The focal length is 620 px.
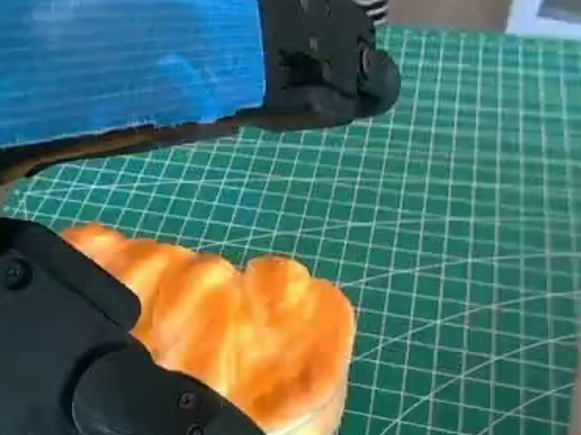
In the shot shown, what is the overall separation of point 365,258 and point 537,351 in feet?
0.233

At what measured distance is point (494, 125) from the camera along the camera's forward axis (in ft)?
0.940

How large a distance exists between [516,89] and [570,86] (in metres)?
0.026

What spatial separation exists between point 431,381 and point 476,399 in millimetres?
16

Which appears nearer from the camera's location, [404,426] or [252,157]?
[404,426]

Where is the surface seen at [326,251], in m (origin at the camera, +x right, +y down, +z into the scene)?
(0.015, 0.014, 0.253)

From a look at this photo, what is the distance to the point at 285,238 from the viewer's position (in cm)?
25.7

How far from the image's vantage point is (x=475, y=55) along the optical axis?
317mm

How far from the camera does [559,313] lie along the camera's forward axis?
228 millimetres

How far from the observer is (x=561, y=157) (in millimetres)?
272

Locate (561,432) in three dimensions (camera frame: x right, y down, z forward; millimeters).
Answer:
(88, 70, 203)

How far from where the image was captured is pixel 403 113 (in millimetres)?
297

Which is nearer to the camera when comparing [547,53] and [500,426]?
[500,426]

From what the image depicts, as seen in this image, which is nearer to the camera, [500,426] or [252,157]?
[500,426]

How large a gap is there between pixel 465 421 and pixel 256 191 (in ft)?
0.416

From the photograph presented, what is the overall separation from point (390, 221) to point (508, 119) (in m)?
0.080

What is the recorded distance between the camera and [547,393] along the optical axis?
8.29 inches

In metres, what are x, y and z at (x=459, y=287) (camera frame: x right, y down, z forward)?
(0.065, 0.027, 0.239)

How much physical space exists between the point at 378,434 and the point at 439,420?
2.1 centimetres

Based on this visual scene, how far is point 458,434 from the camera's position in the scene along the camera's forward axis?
0.674 ft

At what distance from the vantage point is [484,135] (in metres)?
0.283
